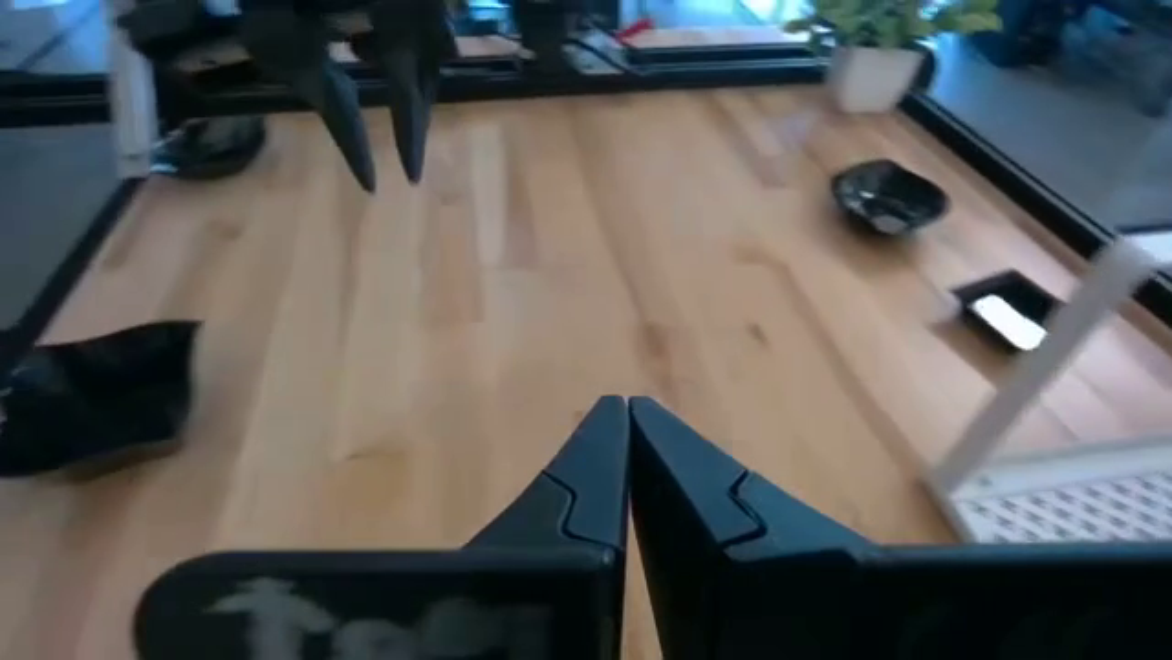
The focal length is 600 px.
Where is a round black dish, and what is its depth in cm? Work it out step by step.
Position in the image: (892, 202)
Opposite edges: (838, 176), (931, 223)
Size in the image = sqrt((931 - 838)^2 + (223 - 176)^2) = 104 px
True size ≈ 7.7 cm
Distance from the camera = focal length * true size / size in the image = 600 * 7.7 / 104 = 44.4 cm
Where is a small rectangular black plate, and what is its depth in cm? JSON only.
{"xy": [1008, 285], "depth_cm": 40.0}
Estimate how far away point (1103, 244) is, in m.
0.434
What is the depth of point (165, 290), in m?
0.402
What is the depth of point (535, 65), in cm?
63.4
